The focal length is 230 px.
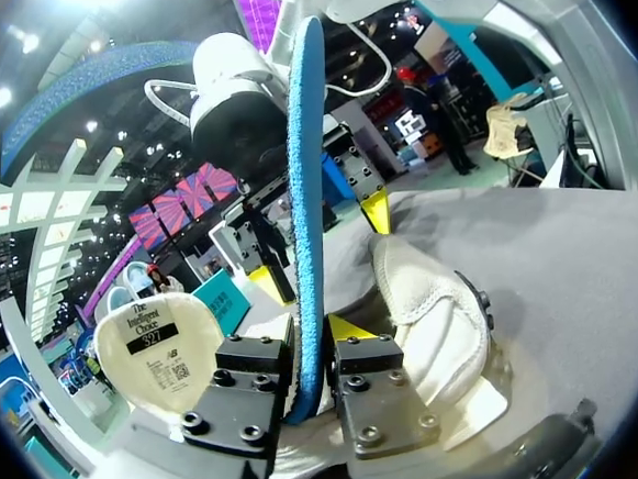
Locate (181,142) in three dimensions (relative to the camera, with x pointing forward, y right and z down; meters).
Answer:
(5.206, -3.803, -2.646)

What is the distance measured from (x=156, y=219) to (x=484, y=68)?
803.8cm

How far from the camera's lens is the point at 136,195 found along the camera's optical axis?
17.426ft

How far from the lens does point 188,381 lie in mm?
111

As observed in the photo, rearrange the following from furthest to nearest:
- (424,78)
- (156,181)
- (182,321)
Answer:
1. (156,181)
2. (424,78)
3. (182,321)

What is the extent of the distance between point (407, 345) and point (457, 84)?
522.9 centimetres

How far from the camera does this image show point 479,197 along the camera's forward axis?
31.5cm

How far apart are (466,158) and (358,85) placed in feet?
13.638

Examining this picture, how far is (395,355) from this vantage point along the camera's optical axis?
0.232 feet

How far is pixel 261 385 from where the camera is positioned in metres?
0.060

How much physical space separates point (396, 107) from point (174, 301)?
628.6 centimetres

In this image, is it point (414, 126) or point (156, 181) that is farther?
point (156, 181)

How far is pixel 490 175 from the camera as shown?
2096 millimetres

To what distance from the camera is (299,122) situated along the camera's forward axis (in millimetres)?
68

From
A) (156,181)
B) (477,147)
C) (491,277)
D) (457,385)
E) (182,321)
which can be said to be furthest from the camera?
(156,181)

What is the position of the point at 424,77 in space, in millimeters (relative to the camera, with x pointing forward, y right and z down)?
(3828, 2340, -3558)

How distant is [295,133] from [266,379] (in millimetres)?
79

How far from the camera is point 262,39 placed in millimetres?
3596

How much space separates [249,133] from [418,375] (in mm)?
174

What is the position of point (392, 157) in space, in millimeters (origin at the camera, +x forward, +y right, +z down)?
(5519, 1895, -2095)

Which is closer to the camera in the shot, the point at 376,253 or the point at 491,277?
the point at 376,253

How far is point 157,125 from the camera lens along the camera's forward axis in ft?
13.586

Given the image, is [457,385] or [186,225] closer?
[457,385]
